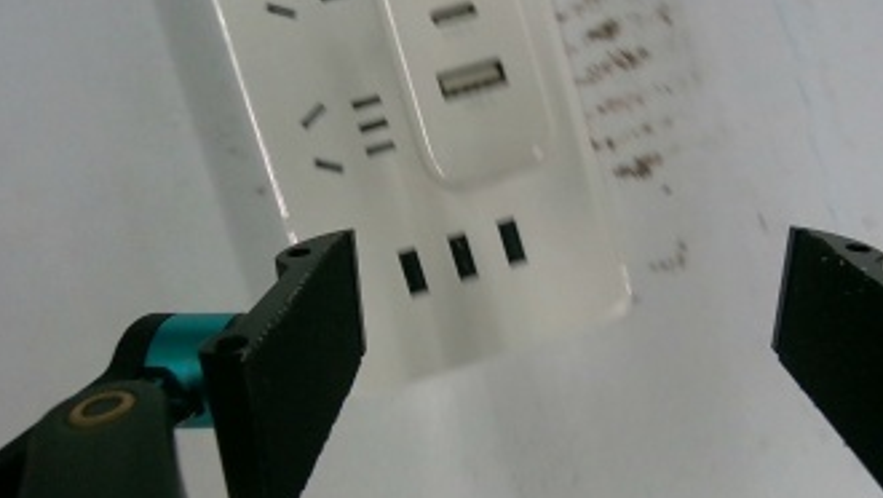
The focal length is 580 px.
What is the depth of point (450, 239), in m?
0.156
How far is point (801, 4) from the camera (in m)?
0.193
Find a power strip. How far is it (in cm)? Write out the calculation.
Position in the image: (400, 87)
Opposite edges: (261, 149), (566, 59)
Apparent size = sqrt((566 - 261)**2 + (149 - 59)**2) = 318 px
Physical size ~ 8.4 cm
Distance from the camera = focal length * physical size / apparent size = 580 * 8.4 / 318 = 15.3 cm
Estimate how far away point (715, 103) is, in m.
0.192
